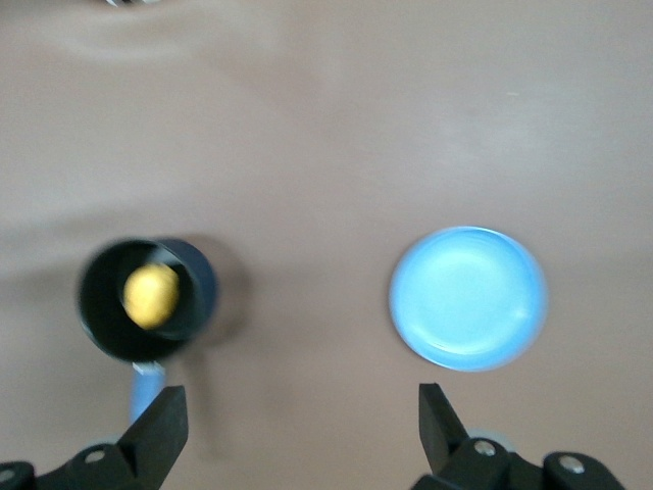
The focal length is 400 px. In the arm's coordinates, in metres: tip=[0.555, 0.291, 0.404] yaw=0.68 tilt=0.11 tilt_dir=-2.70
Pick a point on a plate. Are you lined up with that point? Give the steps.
Plate: pixel (469, 298)
Where the gripper would land: (349, 263)
Error right in the image: about 0.168 m
Error up in the image: about -0.048 m
Image right, in the arm's axes = (cos(yaw), sin(yaw)) = (cos(0.68), sin(0.68)) = (0.778, 0.629)
Image up, in the arm's axes = (-sin(yaw), cos(yaw)) = (-0.629, 0.778)
Move = error right * image right + error up * image up = 0.168 * (0.778, 0.629) + (-0.048) * (-0.629, 0.778) = (0.161, 0.068) m
Goal = tip + move = (0.555, 0.291) + (0.161, 0.068) = (0.716, 0.359) m
Distance to move = sqrt(0.161^2 + 0.068^2) = 0.175 m
Lined up (within 0.02 m)? 0.175 >= 0.02, so no
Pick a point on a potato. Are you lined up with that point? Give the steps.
Potato: pixel (150, 296)
Where the gripper would land: (349, 263)
Error right in the image: about -0.272 m
Error up in the image: about -0.042 m
Image right, in the arm's axes = (cos(yaw), sin(yaw)) = (cos(0.68), sin(0.68)) = (0.778, 0.629)
Image up, in the arm's axes = (-sin(yaw), cos(yaw)) = (-0.629, 0.778)
Move = error right * image right + error up * image up = -0.272 * (0.778, 0.629) + (-0.042) * (-0.629, 0.778) = (-0.185, -0.204) m
Goal = tip + move = (0.555, 0.291) + (-0.185, -0.204) = (0.370, 0.087) m
Distance to move = sqrt((-0.185)^2 + (-0.204)^2) = 0.275 m
Lined up (within 0.02 m)? 0.275 >= 0.02, so no
